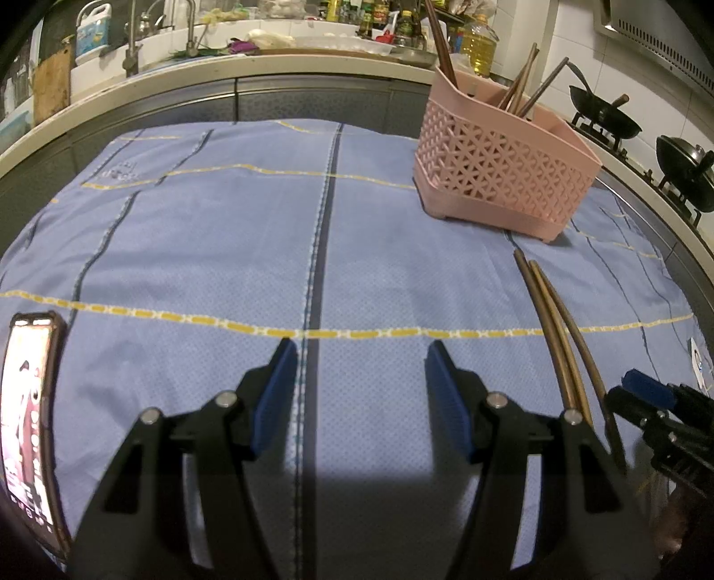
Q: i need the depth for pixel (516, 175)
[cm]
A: 18.2 cm
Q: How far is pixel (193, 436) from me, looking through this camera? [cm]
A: 6.1 cm
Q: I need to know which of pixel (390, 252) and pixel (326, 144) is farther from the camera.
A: pixel (326, 144)
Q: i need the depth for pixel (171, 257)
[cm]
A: 14.1 cm
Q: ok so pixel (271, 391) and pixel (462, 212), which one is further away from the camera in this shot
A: pixel (462, 212)
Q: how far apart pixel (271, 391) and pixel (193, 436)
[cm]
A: 3.2 cm
